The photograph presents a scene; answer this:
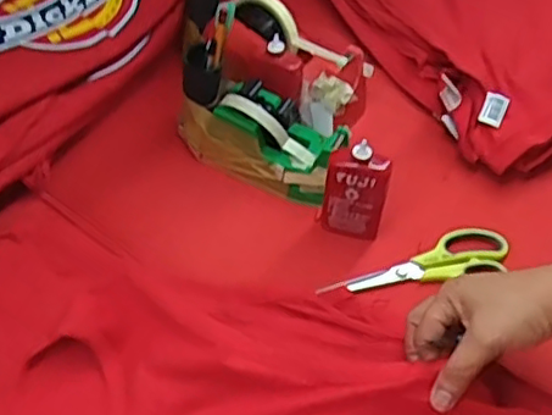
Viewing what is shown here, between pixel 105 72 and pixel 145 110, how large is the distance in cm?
6.0

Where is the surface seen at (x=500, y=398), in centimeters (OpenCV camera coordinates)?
(17.4, 14.8, 56.5)

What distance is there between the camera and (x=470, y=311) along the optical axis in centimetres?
54.5

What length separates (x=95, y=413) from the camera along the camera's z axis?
565 mm

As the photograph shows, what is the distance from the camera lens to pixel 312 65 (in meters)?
0.754

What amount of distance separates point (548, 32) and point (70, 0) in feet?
2.647

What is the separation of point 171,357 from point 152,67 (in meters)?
0.362

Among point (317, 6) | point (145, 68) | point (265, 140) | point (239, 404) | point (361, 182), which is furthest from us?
point (317, 6)

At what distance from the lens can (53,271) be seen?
2.150ft

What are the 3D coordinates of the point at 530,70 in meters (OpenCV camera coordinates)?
(0.440, -0.237, 1.261)

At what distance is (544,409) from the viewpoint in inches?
22.71

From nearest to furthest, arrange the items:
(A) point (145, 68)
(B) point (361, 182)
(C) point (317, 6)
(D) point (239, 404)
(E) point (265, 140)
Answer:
(D) point (239, 404) → (B) point (361, 182) → (E) point (265, 140) → (A) point (145, 68) → (C) point (317, 6)

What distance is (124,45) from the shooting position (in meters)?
0.785

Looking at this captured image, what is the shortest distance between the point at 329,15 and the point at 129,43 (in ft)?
0.913

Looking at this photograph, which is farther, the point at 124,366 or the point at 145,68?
the point at 145,68

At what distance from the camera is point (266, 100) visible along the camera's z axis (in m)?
0.733

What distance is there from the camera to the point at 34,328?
61.9cm

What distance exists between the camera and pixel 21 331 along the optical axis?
2.025 ft

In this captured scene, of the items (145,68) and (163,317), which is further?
(145,68)

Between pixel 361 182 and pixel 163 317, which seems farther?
pixel 361 182

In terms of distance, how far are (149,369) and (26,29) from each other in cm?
40.3

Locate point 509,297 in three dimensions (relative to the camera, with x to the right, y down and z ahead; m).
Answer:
(0.170, 0.065, 0.530)

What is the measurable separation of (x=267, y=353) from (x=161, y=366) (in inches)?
3.43
